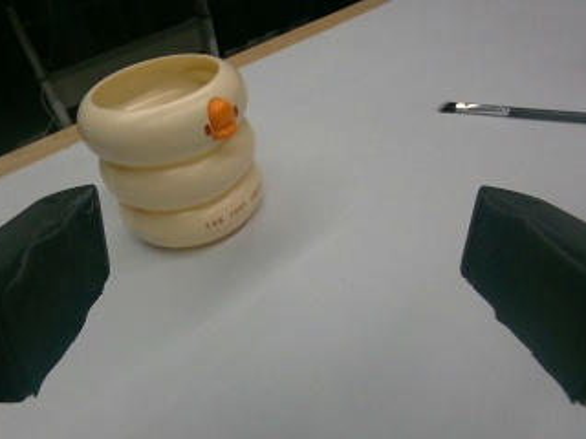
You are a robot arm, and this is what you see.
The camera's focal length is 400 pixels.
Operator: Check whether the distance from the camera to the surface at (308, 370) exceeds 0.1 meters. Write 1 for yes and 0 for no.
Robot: 1
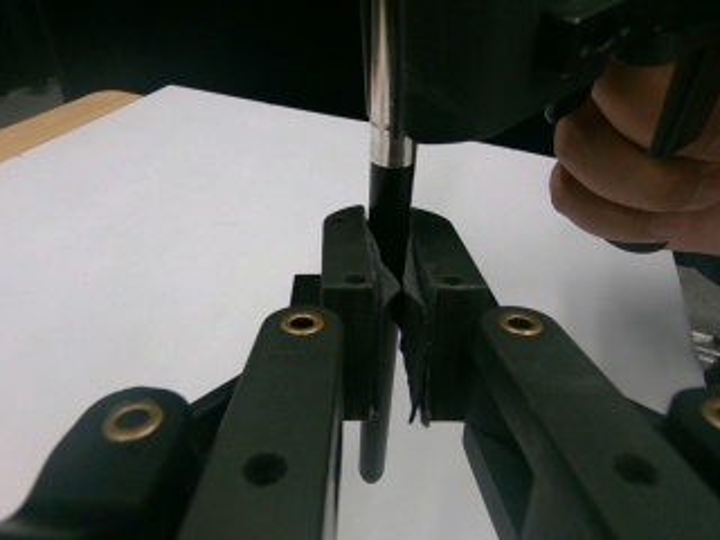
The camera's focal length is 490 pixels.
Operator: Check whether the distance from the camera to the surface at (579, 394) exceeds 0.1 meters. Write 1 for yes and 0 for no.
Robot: 0
